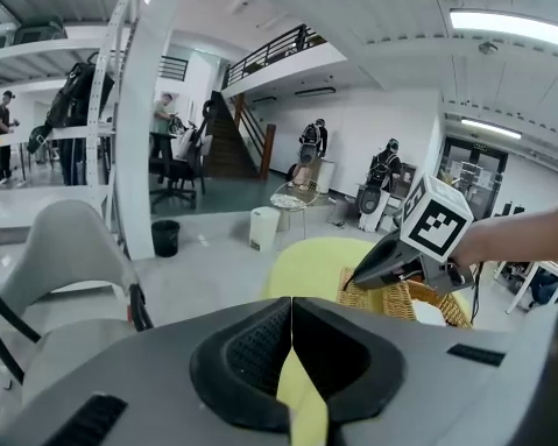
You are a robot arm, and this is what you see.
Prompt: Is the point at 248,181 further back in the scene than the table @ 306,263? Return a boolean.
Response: true

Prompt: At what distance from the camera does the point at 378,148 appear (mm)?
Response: 2948 mm

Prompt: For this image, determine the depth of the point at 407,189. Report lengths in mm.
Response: 2650 mm

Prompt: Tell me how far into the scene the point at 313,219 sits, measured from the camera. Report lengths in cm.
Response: 275.5 cm

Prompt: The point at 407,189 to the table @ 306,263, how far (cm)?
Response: 314.6 cm

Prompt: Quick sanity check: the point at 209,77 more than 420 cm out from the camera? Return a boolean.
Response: false

